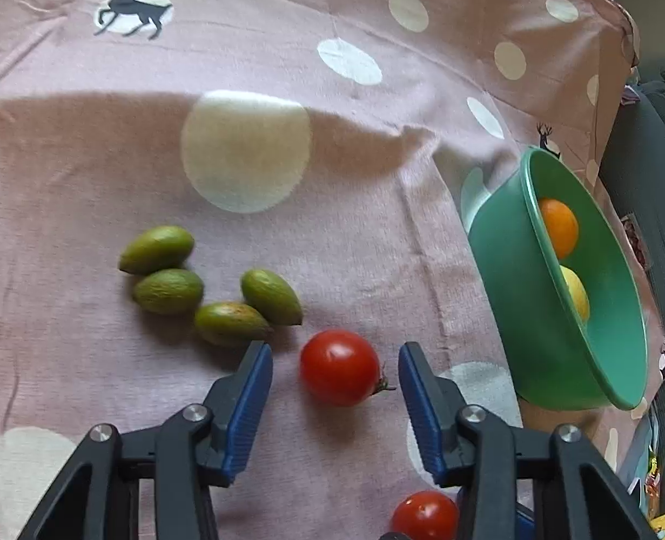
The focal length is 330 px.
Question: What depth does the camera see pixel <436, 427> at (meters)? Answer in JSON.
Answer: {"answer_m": 0.074}

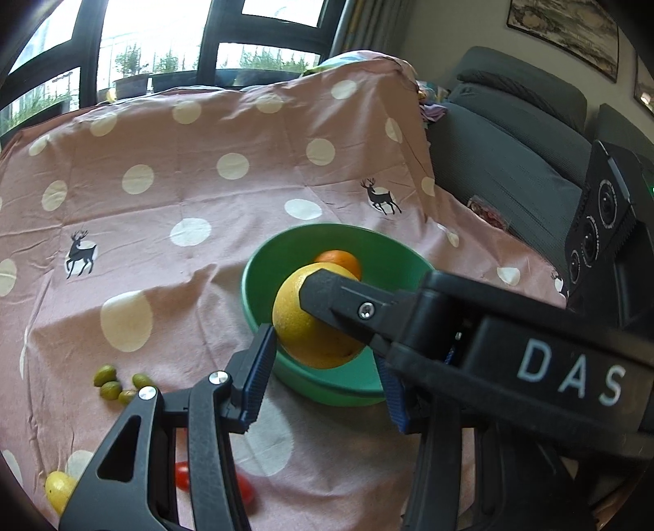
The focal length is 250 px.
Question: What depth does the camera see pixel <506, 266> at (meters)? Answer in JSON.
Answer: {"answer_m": 0.490}

